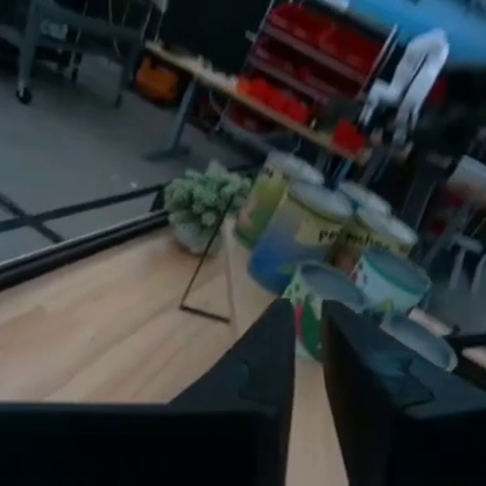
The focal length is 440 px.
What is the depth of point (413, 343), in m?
0.35
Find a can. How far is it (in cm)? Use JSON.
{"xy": [315, 211], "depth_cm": 38.3}
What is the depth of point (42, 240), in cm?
210.5
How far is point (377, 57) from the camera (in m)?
4.27
